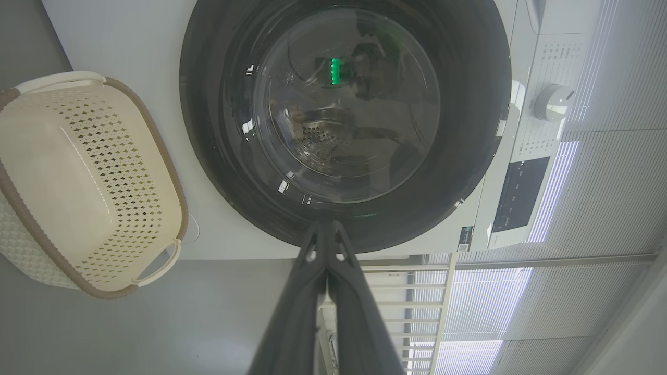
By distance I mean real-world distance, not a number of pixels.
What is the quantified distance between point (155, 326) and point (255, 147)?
0.494 m

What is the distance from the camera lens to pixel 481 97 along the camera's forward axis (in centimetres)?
34.9

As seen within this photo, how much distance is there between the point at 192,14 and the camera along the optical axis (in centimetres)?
32.1

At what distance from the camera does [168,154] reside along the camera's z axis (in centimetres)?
45.9

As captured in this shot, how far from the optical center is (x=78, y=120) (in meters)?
0.403

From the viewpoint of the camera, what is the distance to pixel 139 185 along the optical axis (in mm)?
472

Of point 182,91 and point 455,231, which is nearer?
point 182,91

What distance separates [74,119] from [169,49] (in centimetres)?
20.9

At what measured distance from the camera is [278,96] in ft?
1.356

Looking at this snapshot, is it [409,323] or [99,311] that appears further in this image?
[409,323]

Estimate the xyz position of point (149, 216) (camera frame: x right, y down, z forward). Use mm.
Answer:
(-365, 30, 489)

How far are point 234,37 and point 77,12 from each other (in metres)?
0.263

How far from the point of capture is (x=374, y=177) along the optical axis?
0.451 meters

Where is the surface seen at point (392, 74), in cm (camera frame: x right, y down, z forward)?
(8.7, -19.3, 38.3)

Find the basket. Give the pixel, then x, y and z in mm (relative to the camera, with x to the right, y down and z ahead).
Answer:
(78,177), at (-453, -43, 427)

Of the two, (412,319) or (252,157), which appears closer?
(252,157)

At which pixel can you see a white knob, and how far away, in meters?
[553,102], 0.371 meters

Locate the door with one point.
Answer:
(219, 172)

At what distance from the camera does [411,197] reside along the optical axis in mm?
436

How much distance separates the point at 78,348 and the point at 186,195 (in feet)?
1.018
